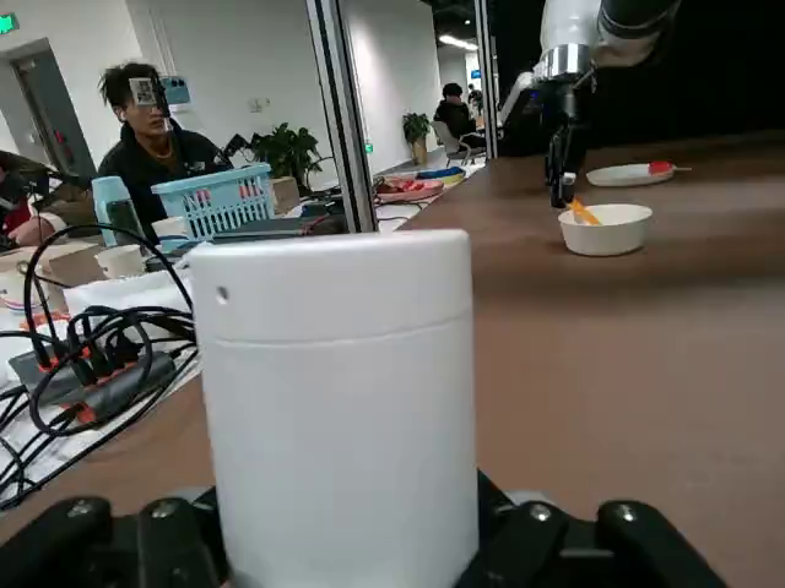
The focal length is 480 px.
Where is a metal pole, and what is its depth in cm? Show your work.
Location: (331, 39)
Endpoints: (326, 118), (359, 112)
Span in the image = sqrt((359 - 326)^2 + (118 - 112)^2) = 34 px
Physical span: about 5.0 cm
Distance = focal length * physical span / span in the image = 480 * 5.0 / 34 = 70.6 cm
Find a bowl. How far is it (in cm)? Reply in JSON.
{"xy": [620, 235], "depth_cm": 60.9}
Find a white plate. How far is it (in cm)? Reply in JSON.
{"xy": [635, 174], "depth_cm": 105.2}
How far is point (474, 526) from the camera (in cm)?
9.9
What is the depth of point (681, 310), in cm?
45.3
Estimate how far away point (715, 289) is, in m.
0.480
